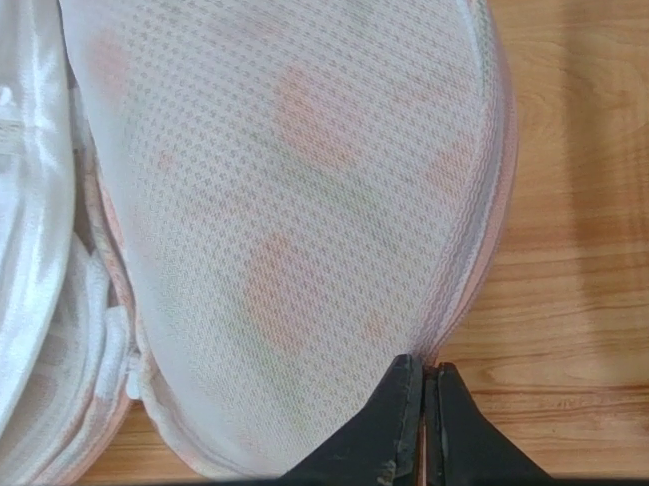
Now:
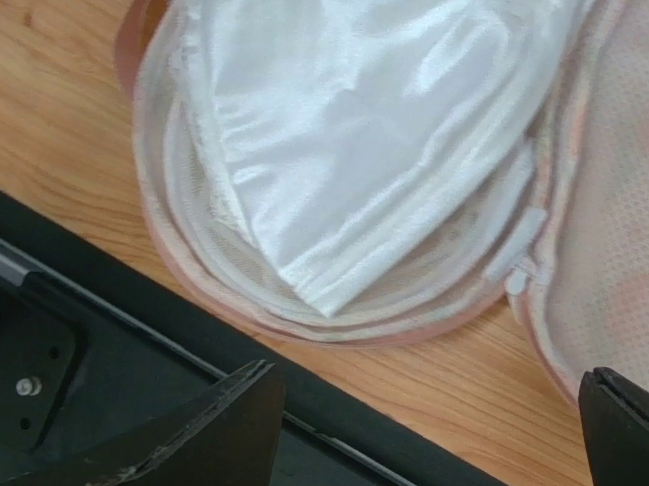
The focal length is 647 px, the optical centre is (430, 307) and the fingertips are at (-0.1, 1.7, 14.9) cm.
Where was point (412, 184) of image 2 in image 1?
out of view
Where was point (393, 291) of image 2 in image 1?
[21, 459]
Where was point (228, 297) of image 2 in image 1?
out of view
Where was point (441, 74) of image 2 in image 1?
out of view
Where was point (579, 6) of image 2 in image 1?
[72, 116]
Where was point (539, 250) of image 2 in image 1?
[137, 343]
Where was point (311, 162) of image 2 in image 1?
out of view
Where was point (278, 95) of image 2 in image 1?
out of view
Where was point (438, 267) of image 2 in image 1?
[59, 411]
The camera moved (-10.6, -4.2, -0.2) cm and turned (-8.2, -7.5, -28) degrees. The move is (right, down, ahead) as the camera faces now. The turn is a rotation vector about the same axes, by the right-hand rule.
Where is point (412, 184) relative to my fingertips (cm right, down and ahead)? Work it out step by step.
Match in image 1: out of view, so can't triangulate
Depth ≈ 23.7 cm
Right of the camera = (x - centre x) · depth / focal length = (412 - 430) · 23.7 / 647 = -0.7 cm
Down from the camera = (y - centre y) · depth / focal length = (184 - 307) · 23.7 / 647 = -4.5 cm
Offset = (right, down, depth) - fingertips = (-0.7, -4.5, 23.7) - (-0.1, 1.7, 14.9) = (-0.6, -6.2, 8.8) cm
Between the fingers? no
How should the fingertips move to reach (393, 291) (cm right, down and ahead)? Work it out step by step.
Match in image 1: (21, 459)
Lens distortion: small
Corrected for the turn = (21, 459) rotated by (8.2, 7.5, 28) degrees = (129, 186)
Shift in x = 129 - 393 = -264 px
Pixels from centre = 129 - 430 = -301 px
Depth = (focal length · move right - pixels from centre · move ahead) / shift = (647 · (-10.6) - (-301) · (-0.2)) / (-264) = (-6858.2 - 60.2) / (-264) = -6918.4 / (-264) = 26.2 cm
Right of the camera = (x - centre x) · depth / focal length = (393 - 430) · 26.2 / 647 = -1.5 cm
Down from the camera = (y - centre y) · depth / focal length = (291 - 307) · 26.2 / 647 = -0.6 cm
Offset = (right, down, depth) - fingertips = (-1.5, -0.6, 26.2) - (-0.1, 1.7, 14.9) = (-1.4, -2.3, 11.3) cm
Between the fingers? no
